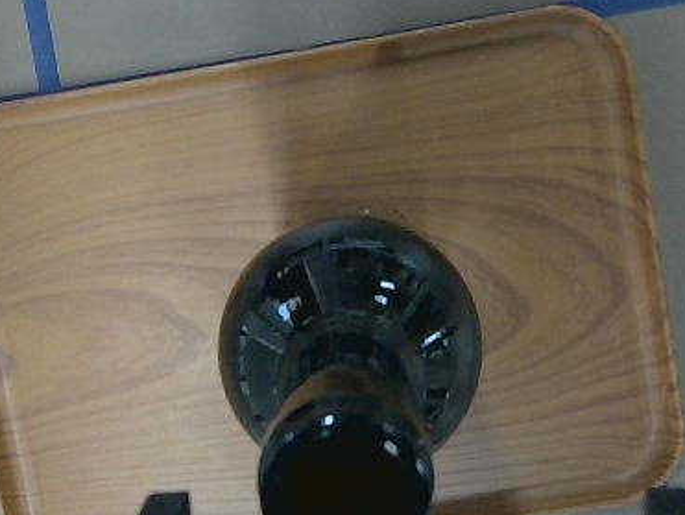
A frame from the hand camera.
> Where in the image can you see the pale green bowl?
I can't answer that: there isn't a pale green bowl in the photo.
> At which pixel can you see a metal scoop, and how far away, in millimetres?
This image doesn't seem to have a metal scoop in it.
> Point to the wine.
(353, 331)
